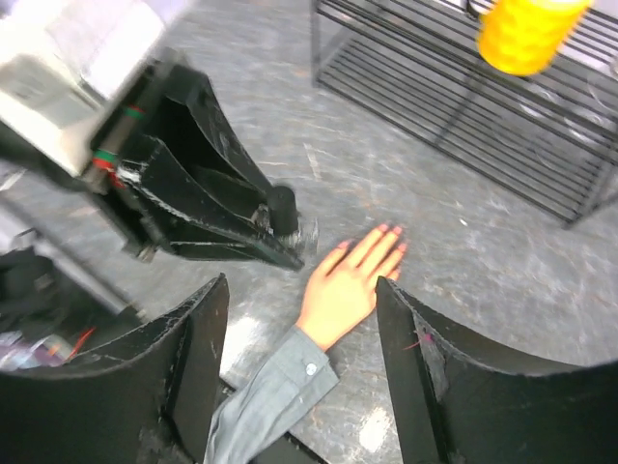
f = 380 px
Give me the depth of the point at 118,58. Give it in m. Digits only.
0.114
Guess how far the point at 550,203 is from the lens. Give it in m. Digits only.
0.525
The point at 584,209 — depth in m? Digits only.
0.520
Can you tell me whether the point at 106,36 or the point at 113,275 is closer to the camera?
point at 106,36
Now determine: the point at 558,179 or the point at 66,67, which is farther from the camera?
point at 558,179
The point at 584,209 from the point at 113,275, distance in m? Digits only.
0.660
